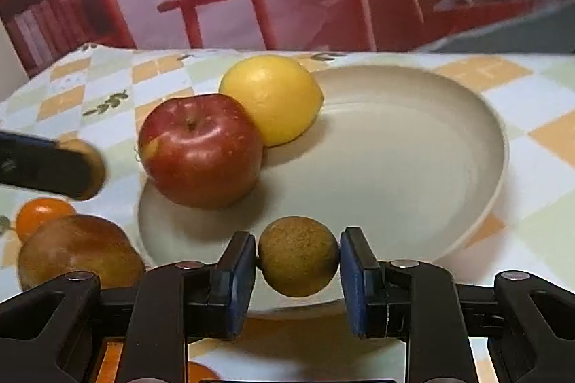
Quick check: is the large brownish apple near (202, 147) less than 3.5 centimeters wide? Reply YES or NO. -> NO
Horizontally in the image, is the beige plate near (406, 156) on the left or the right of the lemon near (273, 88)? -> right
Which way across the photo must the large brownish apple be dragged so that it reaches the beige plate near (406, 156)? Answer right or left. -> right
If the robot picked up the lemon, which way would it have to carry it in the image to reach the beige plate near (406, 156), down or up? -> down
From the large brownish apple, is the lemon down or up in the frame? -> up
